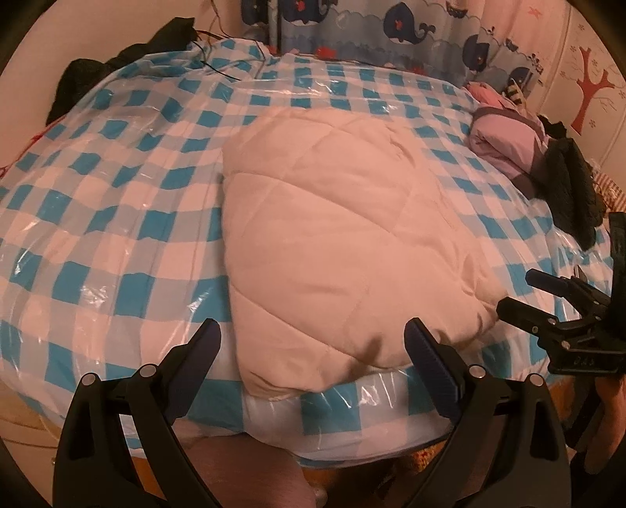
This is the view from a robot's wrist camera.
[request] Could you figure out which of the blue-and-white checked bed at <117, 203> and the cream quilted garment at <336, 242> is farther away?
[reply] blue-and-white checked bed
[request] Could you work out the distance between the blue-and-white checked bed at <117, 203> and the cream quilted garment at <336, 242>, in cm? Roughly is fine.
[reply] 35
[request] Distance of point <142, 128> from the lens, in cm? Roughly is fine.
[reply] 37
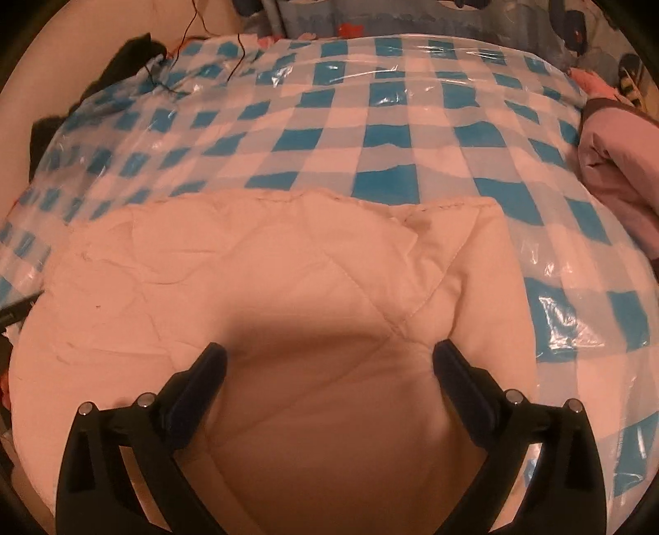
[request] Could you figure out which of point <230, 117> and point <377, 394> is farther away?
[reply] point <230, 117>
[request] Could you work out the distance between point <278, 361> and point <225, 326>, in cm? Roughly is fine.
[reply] 3
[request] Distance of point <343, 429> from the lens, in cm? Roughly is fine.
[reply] 9
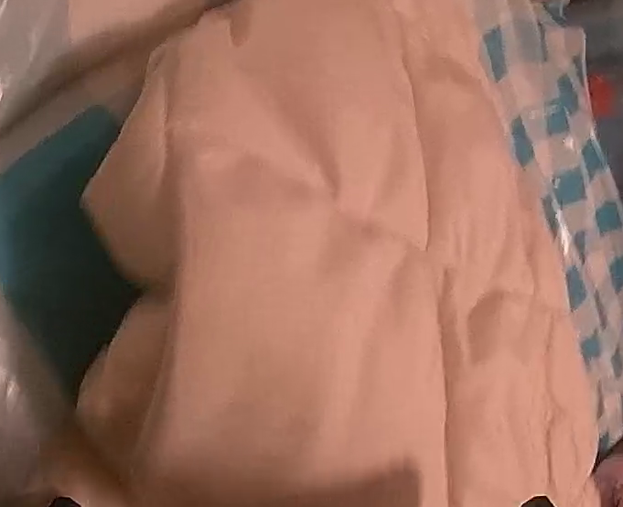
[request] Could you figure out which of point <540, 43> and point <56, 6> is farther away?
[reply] point <540, 43>
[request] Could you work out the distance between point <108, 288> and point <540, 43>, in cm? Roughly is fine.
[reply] 71
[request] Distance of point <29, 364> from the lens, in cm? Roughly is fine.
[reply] 9
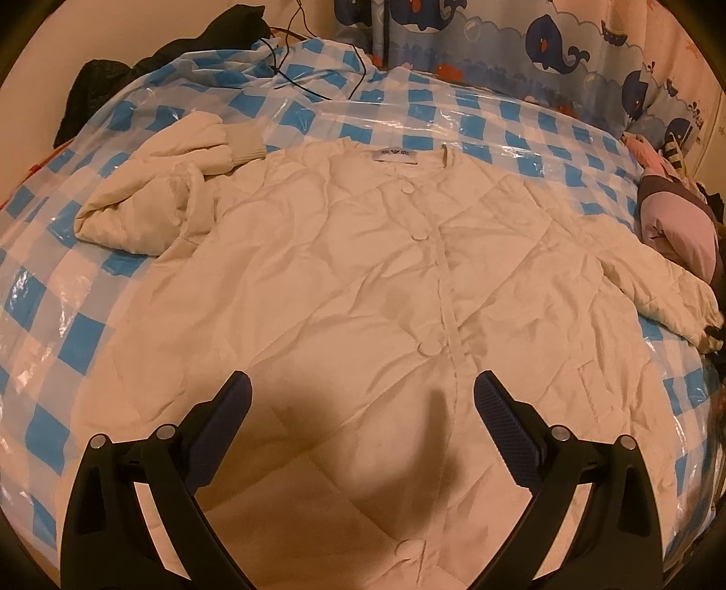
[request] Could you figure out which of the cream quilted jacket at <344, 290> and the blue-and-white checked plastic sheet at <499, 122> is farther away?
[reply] blue-and-white checked plastic sheet
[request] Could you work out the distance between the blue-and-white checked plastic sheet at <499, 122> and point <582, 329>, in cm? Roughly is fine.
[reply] 48
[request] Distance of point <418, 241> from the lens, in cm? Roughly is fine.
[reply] 26
